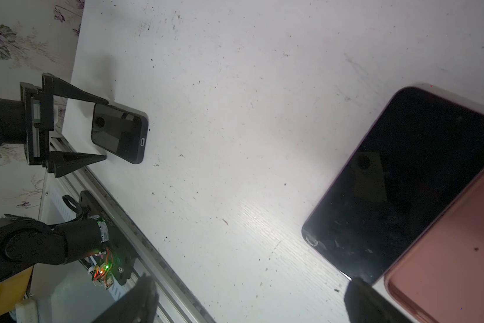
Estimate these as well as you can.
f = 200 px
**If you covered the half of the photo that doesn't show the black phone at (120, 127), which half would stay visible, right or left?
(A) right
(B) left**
(B)

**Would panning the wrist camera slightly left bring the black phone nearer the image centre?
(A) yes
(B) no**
(A)

